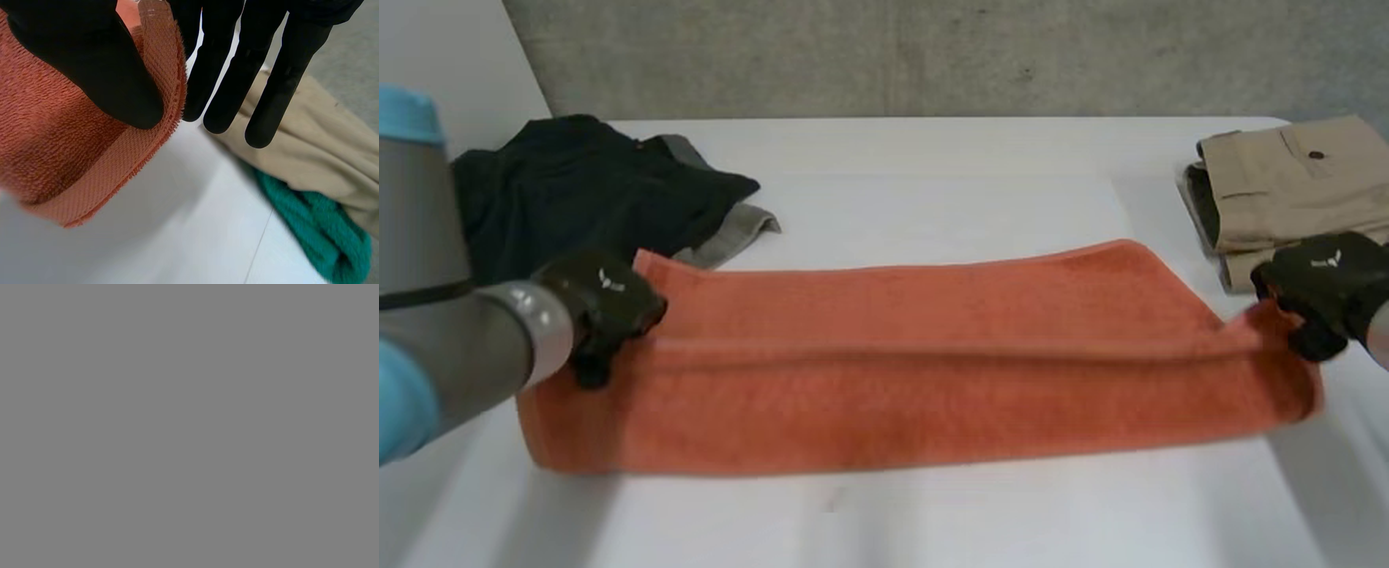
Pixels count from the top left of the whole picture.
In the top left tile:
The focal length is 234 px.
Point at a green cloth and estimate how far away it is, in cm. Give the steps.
Position in the image: (314, 231)
Edges: (295, 237), (333, 201)
Apparent size = √((333 - 295)² + (237 - 201)²) = 52 px
Real size ≈ 5.8 cm
Depth = focal length × real size / apparent size = 234 × 5.8 / 52 = 26.1 cm
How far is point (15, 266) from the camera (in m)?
0.13
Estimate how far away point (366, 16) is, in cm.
47.2
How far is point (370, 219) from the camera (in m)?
0.23
